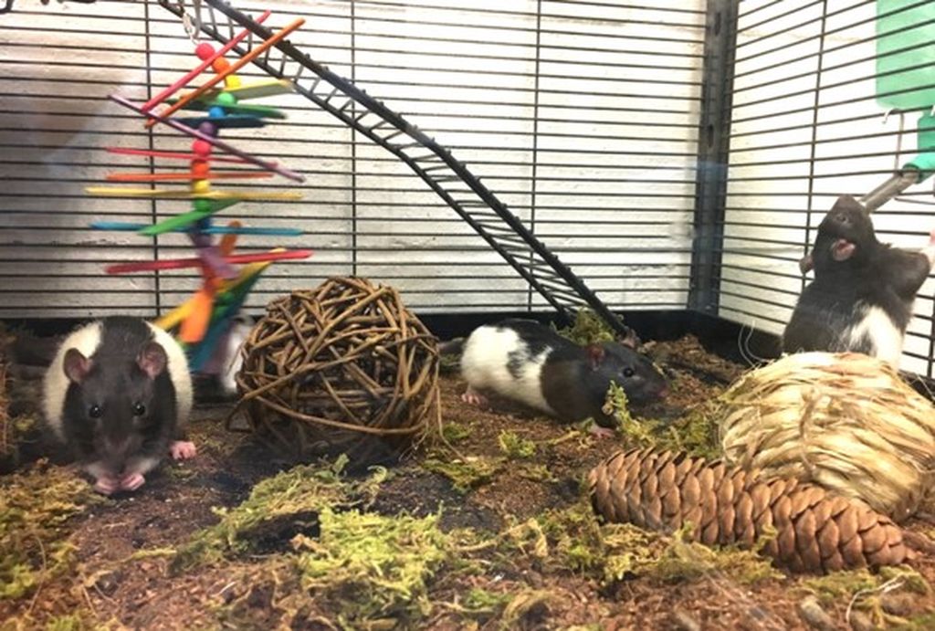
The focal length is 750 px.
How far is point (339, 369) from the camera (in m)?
0.43
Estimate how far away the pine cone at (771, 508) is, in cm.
33.1
